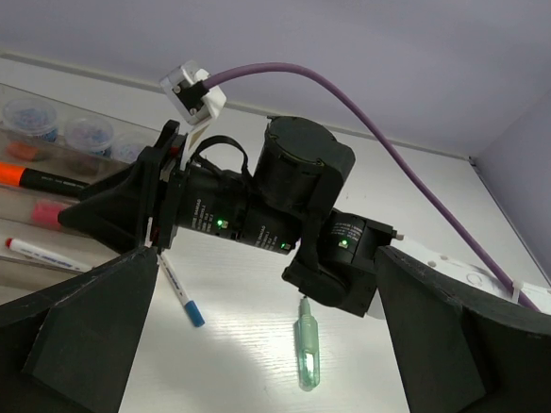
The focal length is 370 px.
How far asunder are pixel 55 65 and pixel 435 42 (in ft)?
2.306

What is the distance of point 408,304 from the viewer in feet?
0.372

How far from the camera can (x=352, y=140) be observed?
81.1cm

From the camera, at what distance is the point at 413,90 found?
81.4 centimetres

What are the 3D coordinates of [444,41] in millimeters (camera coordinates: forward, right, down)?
(731, 337, -328)

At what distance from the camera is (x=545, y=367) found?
0.054 meters

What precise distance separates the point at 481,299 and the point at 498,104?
0.976 m

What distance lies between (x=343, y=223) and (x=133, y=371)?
26.1 cm

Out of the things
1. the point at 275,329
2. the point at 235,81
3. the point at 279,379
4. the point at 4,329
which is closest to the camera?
the point at 4,329

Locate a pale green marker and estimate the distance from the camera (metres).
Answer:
[307, 354], 0.455 metres

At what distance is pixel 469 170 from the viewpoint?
0.944 m

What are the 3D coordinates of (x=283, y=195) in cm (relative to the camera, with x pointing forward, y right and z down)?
(28.0, 0.6, -0.8)

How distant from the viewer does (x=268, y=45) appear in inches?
26.83

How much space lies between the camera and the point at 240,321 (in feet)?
1.476

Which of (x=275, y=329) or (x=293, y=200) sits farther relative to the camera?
(x=275, y=329)

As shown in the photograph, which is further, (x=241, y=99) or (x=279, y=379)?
(x=241, y=99)

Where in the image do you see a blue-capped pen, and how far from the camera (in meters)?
[179,289], 0.442 meters

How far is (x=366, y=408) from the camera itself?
44.1 centimetres

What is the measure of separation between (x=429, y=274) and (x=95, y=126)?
0.490 metres
